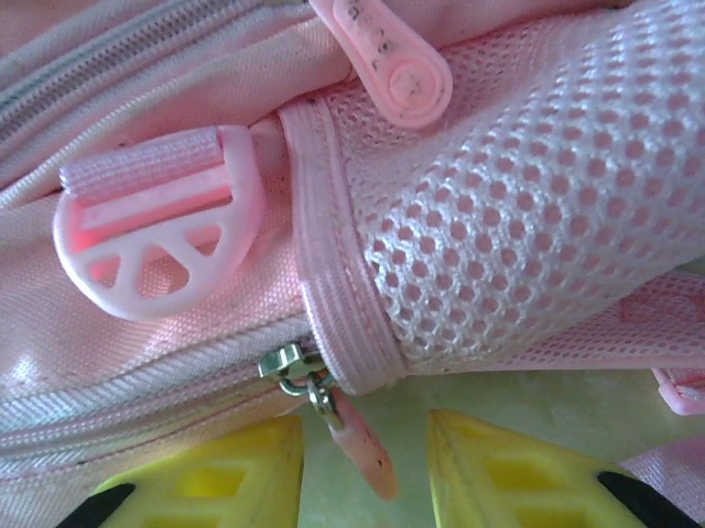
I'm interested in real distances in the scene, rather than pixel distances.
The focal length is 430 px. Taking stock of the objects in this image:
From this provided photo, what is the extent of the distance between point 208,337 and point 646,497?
0.234 ft

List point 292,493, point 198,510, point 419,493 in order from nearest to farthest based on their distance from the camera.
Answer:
point 198,510 → point 292,493 → point 419,493

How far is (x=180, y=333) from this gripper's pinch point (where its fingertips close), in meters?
0.044

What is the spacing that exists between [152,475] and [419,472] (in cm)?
13.4

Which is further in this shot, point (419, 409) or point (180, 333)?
point (419, 409)

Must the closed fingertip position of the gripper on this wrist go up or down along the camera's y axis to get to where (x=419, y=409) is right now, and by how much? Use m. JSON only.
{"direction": "down", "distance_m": 0.028}

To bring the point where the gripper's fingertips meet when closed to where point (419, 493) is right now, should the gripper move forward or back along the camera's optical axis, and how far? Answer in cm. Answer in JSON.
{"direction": "forward", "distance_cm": 7.8}

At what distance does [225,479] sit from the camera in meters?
0.072

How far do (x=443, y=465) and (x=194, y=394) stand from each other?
47 mm

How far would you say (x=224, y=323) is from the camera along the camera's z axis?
77 millimetres

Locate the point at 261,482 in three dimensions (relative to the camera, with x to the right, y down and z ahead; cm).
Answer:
(-1.4, 3.3, 6.4)

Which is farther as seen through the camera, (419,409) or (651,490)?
(419,409)

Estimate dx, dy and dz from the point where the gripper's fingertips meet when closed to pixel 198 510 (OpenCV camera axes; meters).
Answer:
(-0.023, -0.003, -0.035)

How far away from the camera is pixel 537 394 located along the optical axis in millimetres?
180

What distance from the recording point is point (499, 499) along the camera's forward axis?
5.8 cm

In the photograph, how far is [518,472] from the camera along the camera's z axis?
0.235 feet

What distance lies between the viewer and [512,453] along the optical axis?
7.1 cm

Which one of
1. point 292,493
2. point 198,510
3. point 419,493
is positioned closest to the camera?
point 198,510

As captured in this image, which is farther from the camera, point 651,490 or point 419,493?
point 419,493

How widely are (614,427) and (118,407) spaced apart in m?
0.171

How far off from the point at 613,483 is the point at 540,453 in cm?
1.1

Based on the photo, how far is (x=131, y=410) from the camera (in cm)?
7.7

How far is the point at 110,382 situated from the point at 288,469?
0.037 meters

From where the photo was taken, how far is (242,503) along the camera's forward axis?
0.059 m

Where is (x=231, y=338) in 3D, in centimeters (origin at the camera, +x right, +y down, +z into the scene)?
(-2.2, 1.3, 7.8)

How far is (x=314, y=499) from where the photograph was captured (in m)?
0.182

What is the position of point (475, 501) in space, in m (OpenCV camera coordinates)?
(0.016, 0.032, 0.058)
